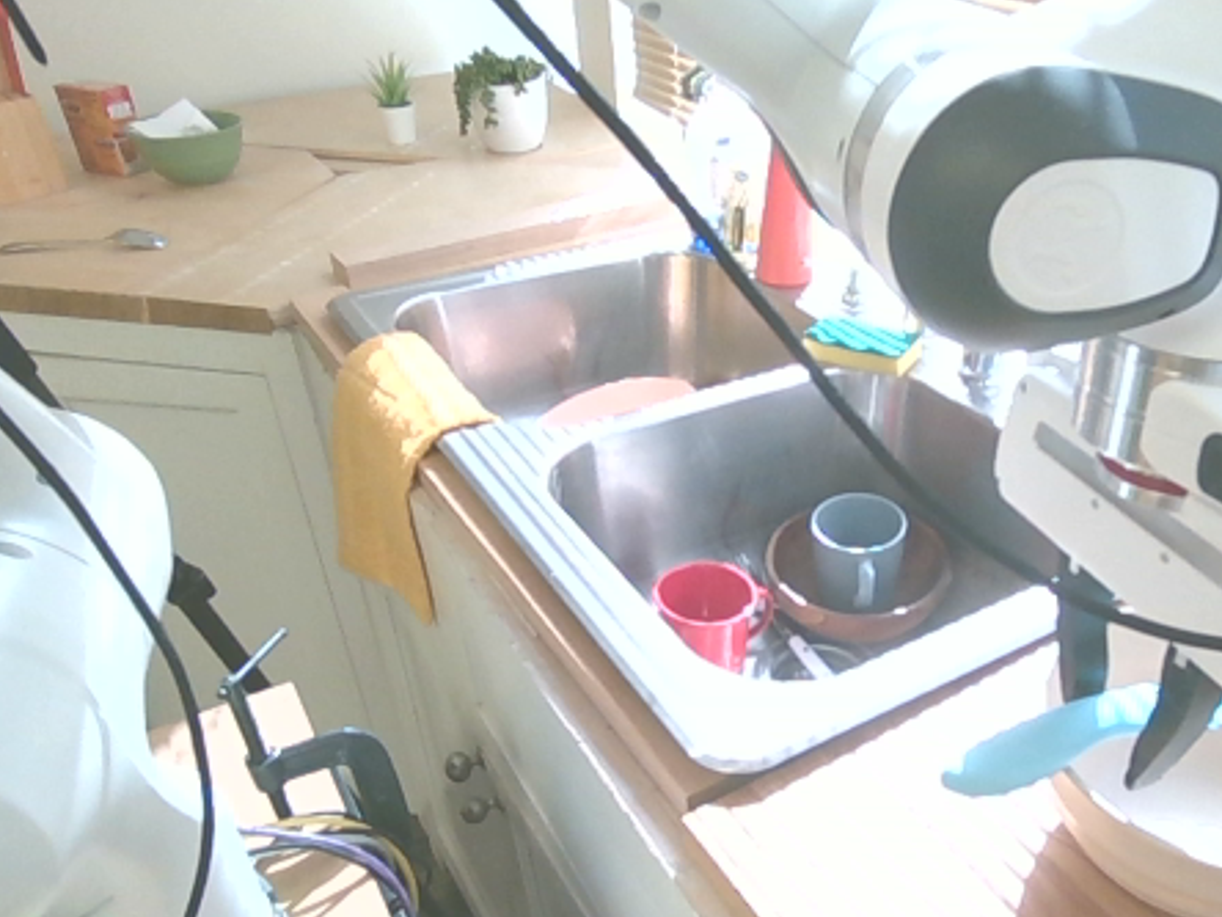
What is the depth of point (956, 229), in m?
0.31
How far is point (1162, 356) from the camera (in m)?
0.37
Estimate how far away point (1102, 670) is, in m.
0.53
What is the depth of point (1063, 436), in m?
0.48
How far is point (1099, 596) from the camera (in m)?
0.50
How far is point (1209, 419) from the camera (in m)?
0.36
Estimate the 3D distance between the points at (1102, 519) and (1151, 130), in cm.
19.0
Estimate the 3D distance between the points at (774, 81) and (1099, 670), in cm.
30.9
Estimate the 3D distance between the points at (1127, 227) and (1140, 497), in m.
0.15
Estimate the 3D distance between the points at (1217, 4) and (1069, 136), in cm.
6.3
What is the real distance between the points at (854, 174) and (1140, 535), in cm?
18.9
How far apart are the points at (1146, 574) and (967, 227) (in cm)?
18.9
